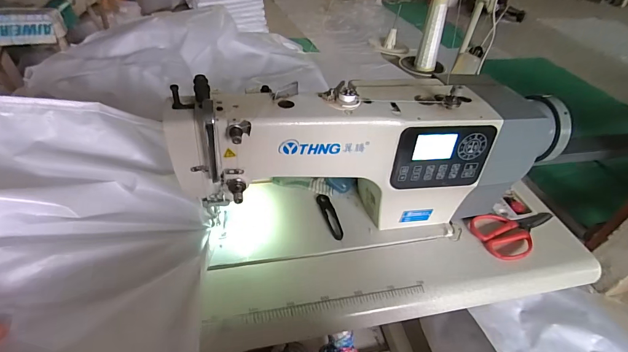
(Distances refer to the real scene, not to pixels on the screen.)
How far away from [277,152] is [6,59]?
217.9 centimetres

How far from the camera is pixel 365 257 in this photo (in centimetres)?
54.6

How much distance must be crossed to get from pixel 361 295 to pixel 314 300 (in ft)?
0.232

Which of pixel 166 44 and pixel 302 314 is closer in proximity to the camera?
pixel 302 314

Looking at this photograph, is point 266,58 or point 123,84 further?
point 266,58

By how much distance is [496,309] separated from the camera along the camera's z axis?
751 mm

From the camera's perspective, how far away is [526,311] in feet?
2.488

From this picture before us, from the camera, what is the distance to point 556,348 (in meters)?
0.700

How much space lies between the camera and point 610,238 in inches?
54.80

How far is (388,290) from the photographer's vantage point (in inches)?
20.55

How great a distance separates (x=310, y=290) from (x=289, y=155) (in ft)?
0.670

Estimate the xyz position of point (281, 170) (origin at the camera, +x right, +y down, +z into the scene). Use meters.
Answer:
(-0.046, -0.008, 0.482)

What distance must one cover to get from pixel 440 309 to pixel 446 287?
3.5 cm

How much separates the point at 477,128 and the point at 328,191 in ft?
0.921

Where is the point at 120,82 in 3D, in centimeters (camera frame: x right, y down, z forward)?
(-66.5, -32.1, 117.6)

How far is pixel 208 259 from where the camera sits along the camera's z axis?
20.47 inches

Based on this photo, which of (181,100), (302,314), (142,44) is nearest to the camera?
(181,100)

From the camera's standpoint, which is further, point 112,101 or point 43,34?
point 43,34

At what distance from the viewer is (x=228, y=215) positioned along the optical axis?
0.591 m

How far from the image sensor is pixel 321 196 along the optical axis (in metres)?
0.650

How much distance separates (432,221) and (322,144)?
11.32 inches

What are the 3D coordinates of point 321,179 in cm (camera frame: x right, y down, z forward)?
(1.4, 0.8, 66.6)

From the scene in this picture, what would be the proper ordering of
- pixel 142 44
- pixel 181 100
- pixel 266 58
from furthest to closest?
pixel 266 58 → pixel 142 44 → pixel 181 100
